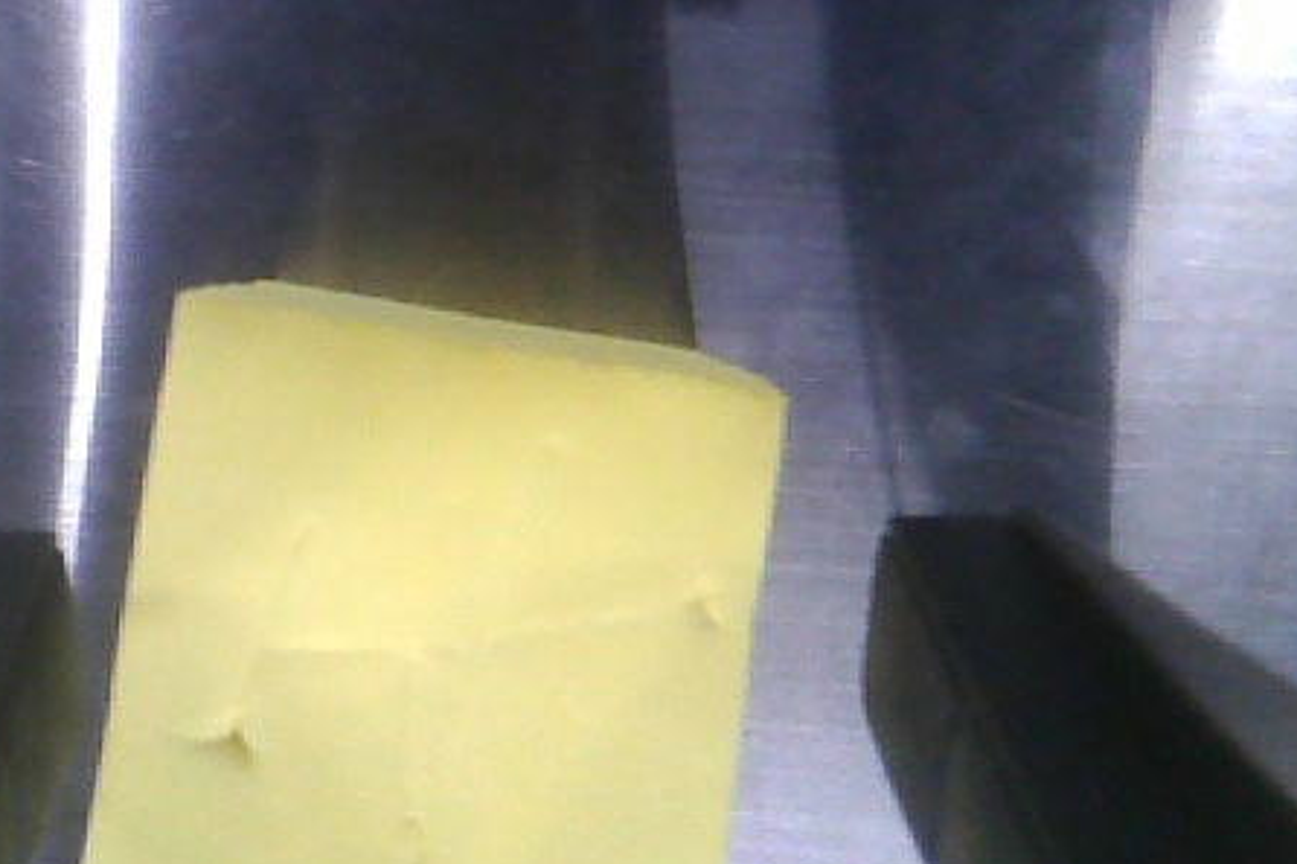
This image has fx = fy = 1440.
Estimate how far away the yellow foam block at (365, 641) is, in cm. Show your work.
Physical size ~ 5.9 cm
Edge pixels: (126, 602), (743, 703)
Size in pixels = sqrt((743 - 126)**2 + (703 - 602)**2) = 625 px
Distance from the camera = focal length * physical size / size in pixels = 1440 * 5.9 / 625 = 13.6 cm
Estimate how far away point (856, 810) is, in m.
0.183
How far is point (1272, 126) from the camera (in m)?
0.180
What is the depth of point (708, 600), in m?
0.137
